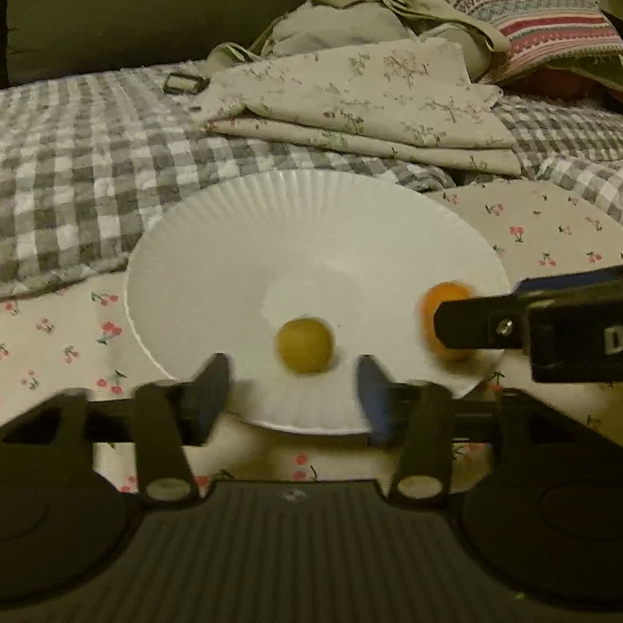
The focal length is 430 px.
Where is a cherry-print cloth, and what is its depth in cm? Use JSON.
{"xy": [74, 347], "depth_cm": 22.1}
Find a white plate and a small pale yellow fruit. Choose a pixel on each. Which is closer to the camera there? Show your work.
White plate: pixel (253, 254), depth ~ 27.3 cm
Small pale yellow fruit: pixel (304, 339), depth ~ 19.6 cm
Compare the depths: 19.6 < 27.3
Closer: small pale yellow fruit
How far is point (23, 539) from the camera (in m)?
0.042
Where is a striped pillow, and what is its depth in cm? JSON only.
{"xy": [545, 21], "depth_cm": 44.6}
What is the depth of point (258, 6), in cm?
65.2
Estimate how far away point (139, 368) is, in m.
0.214
